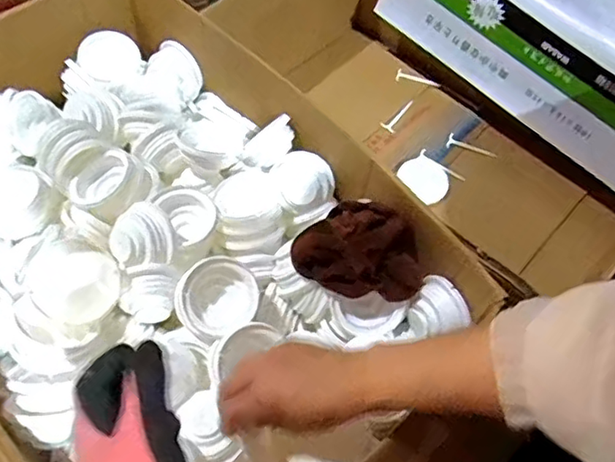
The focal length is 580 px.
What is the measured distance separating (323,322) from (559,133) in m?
0.604

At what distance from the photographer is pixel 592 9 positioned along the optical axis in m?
0.931

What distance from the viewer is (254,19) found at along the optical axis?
1.160m

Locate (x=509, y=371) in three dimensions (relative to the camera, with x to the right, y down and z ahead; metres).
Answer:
(0.135, 0.094, 0.386)

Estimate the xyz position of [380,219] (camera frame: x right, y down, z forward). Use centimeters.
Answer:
(7.9, -1.2, 62.0)

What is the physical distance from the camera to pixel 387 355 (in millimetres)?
446

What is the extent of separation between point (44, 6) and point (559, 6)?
800 mm

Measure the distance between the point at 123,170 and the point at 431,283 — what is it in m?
0.377

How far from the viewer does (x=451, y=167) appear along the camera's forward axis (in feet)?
3.481

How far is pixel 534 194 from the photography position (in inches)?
41.11

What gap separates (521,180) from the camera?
104.7 cm

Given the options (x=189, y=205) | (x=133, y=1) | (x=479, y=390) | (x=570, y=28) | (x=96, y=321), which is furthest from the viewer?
(x=570, y=28)

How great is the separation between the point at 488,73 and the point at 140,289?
738 mm

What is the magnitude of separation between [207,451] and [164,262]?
201mm

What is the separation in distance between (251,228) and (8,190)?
0.285 metres

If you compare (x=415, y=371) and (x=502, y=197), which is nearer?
(x=415, y=371)

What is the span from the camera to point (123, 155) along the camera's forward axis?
67.5 cm

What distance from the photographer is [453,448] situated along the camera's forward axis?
648 millimetres

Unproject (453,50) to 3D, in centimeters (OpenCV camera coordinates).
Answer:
(26.7, -32.9, 105.2)

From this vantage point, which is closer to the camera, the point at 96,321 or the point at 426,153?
the point at 96,321

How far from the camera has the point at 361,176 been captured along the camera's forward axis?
0.707m

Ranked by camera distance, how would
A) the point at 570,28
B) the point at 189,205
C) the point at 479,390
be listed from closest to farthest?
the point at 479,390, the point at 189,205, the point at 570,28
